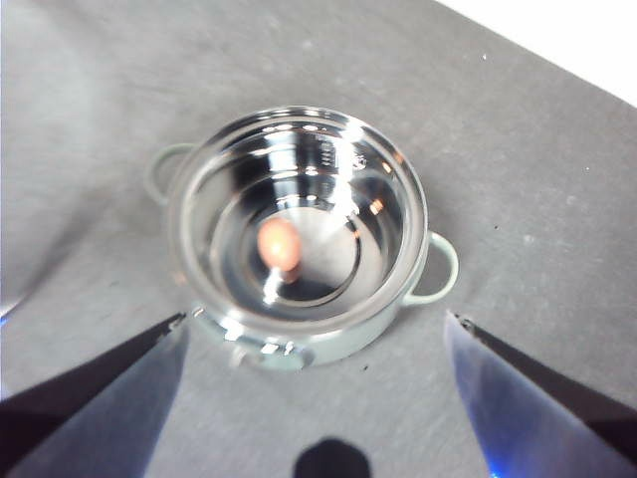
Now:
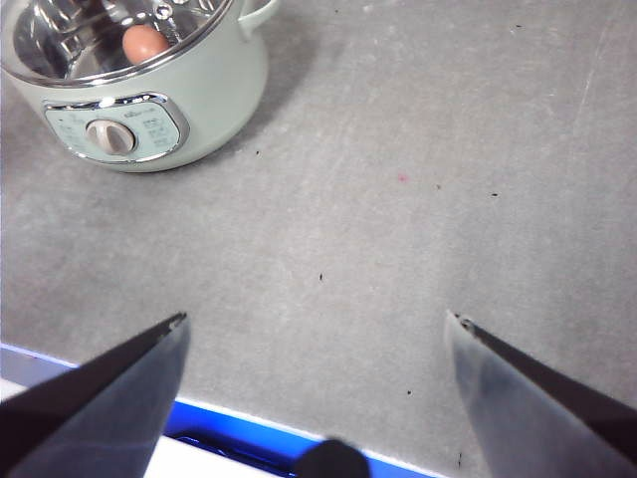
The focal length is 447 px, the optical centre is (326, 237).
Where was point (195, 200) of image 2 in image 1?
[292, 398]
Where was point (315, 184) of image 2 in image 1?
[407, 436]
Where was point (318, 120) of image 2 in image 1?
[435, 359]
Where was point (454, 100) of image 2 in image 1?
hidden
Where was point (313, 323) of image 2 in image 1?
out of view
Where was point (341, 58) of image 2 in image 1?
[482, 291]
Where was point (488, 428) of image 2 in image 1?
on the gripper
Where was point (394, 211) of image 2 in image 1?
out of view
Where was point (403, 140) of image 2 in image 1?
hidden
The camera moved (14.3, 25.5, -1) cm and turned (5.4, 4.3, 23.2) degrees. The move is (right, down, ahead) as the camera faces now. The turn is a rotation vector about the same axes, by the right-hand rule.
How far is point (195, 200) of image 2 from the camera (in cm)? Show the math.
Match in image 1: (292, 398)
Lens distortion: small
With the camera's turn undone = (292, 398) rotated by (-5.4, -4.3, -23.2) degrees = (335, 454)
Parallax in y = 454 − 200 = 254 px
Pixels from centre = 454 − 237 = 217 px
Depth = (focal length × move down − pixels from centre × move ahead) / parallax = (447 × 25.5 − 217 × (-1)) / 254 = (11398.5 − (-217)) / 254 = 11615.5 / 254 = 45.7 cm
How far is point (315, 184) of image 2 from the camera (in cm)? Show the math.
Match in image 1: (407, 436)
Lens distortion: small
With the camera's turn undone = (407, 436) rotated by (-5.4, -4.3, -23.2) degrees = (458, 440)
Parallax in y = 440 − 184 = 256 px
Pixels from centre = 440 − 237 = 203 px
Depth = (focal length × move down − pixels from centre × move ahead) / parallax = (447 × 25.5 − 203 × (-1)) / 256 = (11398.5 − (-203)) / 256 = 11601.5 / 256 = 45.3 cm
